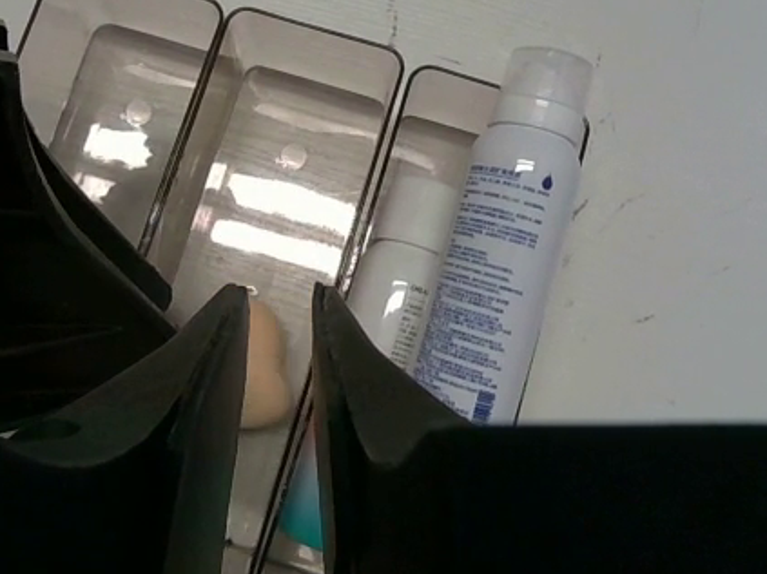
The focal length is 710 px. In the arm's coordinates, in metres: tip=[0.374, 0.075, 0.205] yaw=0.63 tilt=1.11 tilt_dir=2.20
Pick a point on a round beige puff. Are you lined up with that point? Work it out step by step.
Round beige puff: pixel (265, 390)
Where the gripper would land, going straight down: (295, 346)
Offset right in the image ≈ -0.013 m
Offset up in the image ≈ -0.021 m
Image right, in the arm's axes = (cos(yaw), sin(yaw)) = (cos(0.63), sin(0.63)) = (0.808, 0.589)
Image up, in the arm's axes = (-sin(yaw), cos(yaw)) = (-0.589, 0.808)
Move = offset right · image right + offset up · image up = -0.013 · (0.808, 0.589) + (-0.021) · (-0.589, 0.808) = (0.002, -0.025) m
New position = tip + move = (0.374, 0.075) + (0.002, -0.025) = (0.376, 0.050) m
Distance to move = √(0.002² + (-0.025)²) = 0.025 m
Lined up (within 0.02 m)? 0.025 ≥ 0.02, so no
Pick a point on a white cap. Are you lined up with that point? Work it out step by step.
White cap: pixel (419, 205)
Where the gripper would land, going straight down: (295, 346)
Offset right in the image ≈ 0.053 m
Offset up in the image ≈ 0.058 m
Image right, in the arm's axes = (cos(yaw), sin(yaw)) = (cos(0.63), sin(0.63)) = (0.808, 0.589)
Image up, in the arm's axes = (-sin(yaw), cos(yaw)) = (-0.589, 0.808)
Move = offset right · image right + offset up · image up = 0.053 · (0.808, 0.589) + 0.058 · (-0.589, 0.808) = (0.009, 0.078) m
New position = tip + move = (0.374, 0.075) + (0.009, 0.078) = (0.383, 0.153) m
Distance to move = √(0.009² + 0.078²) = 0.079 m
Lined up (within 0.02 m)? 0.079 ≥ 0.02, so no
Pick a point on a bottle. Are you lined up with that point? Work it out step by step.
Bottle: pixel (515, 212)
Where the gripper would land, going straight down: (295, 346)
Offset right in the image ≈ 0.080 m
Offset up in the image ≈ 0.043 m
Image right, in the arm's axes = (cos(yaw), sin(yaw)) = (cos(0.63), sin(0.63)) = (0.808, 0.589)
Image up, in the arm's axes = (-sin(yaw), cos(yaw)) = (-0.589, 0.808)
Move = offset right · image right + offset up · image up = 0.080 · (0.808, 0.589) + 0.043 · (-0.589, 0.808) = (0.039, 0.082) m
New position = tip + move = (0.374, 0.075) + (0.039, 0.082) = (0.413, 0.157) m
Distance to move = √(0.039² + 0.082²) = 0.091 m
Lined up (within 0.02 m)? 0.091 ≥ 0.02, so no
